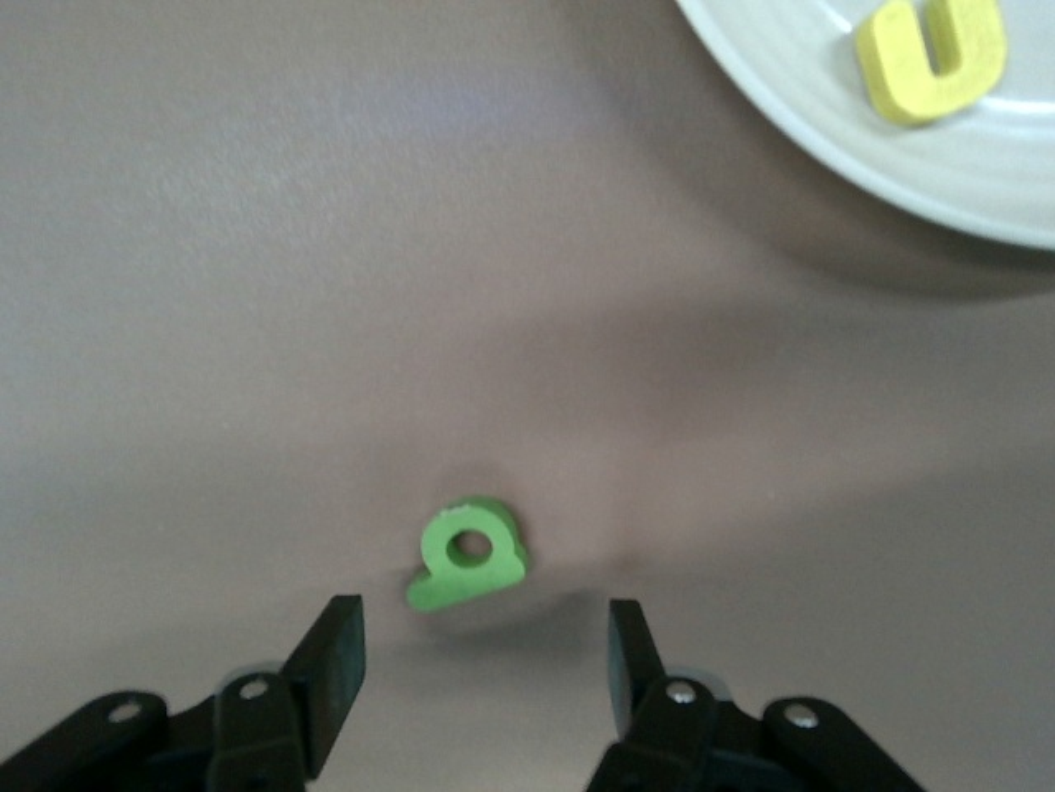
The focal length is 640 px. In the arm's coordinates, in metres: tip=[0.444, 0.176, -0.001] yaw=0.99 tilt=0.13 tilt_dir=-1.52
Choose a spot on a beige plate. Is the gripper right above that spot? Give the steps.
Beige plate: at (826, 141)
Spot straight below the gripper: (493, 618)
Gap right in the picture ≈ 0.068 m
Gap up in the picture ≈ 0.113 m
Picture right, in the arm's axes = (cos(yaw), sin(yaw)) = (cos(0.99), sin(0.99)) = (0.549, 0.836)
Picture up, in the arm's axes = (-sin(yaw), cos(yaw)) = (-0.836, 0.549)
Move = gap right · picture right + gap up · picture up = 0.068 · (0.549, 0.836) + 0.113 · (-0.836, 0.549) = (-0.057, 0.119) m
Target = tip + move = (0.444, 0.176) + (-0.057, 0.119) = (0.387, 0.295) m
Length of the move = √((-0.057)² + 0.119²) = 0.132 m
Lined up (within 0.02 m)? 0.132 ≥ 0.02, so no
